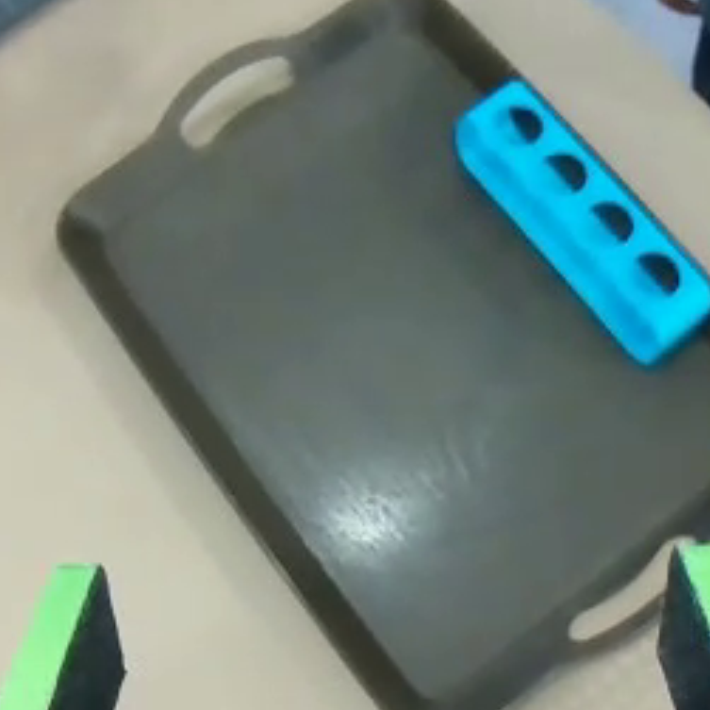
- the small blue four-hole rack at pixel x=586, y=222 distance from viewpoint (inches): 22
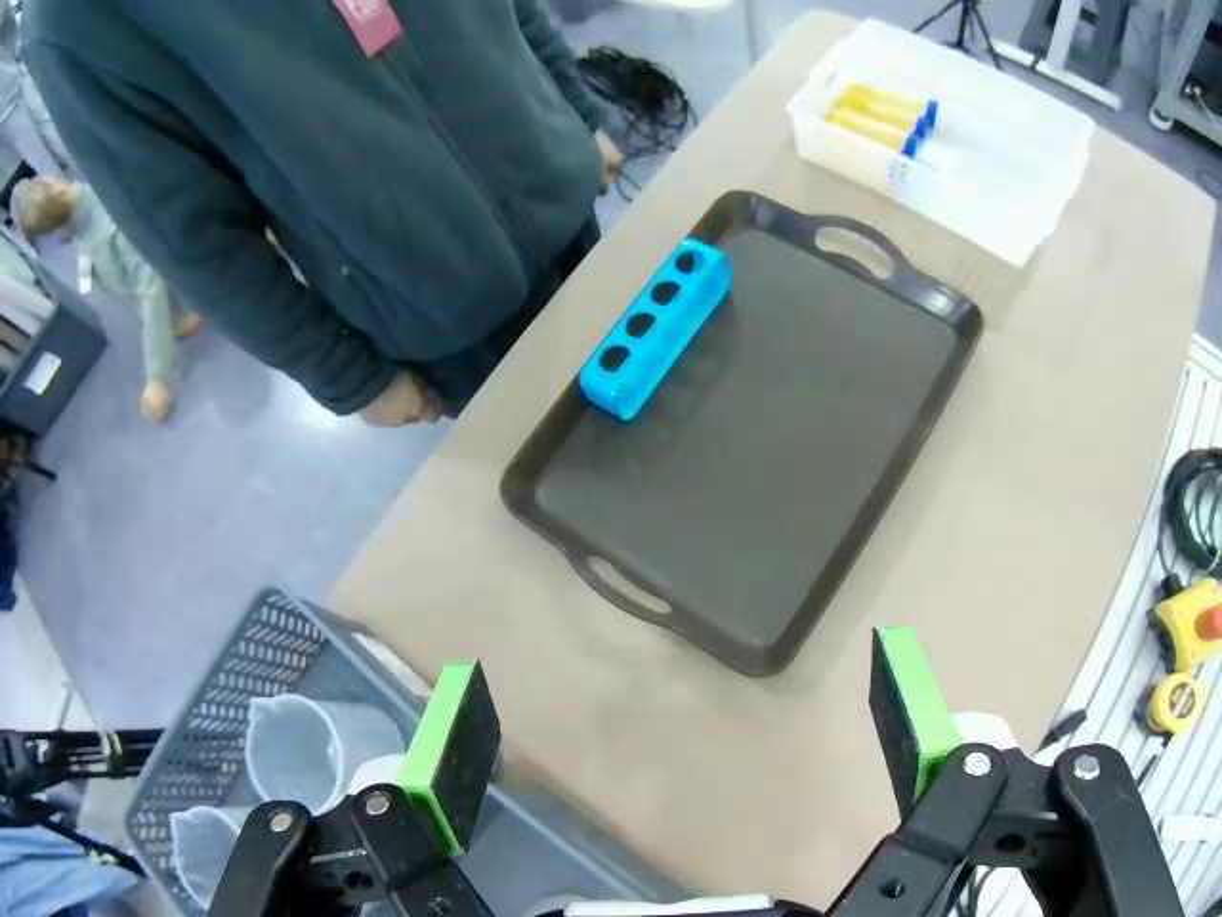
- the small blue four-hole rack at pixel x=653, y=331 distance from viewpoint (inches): 23
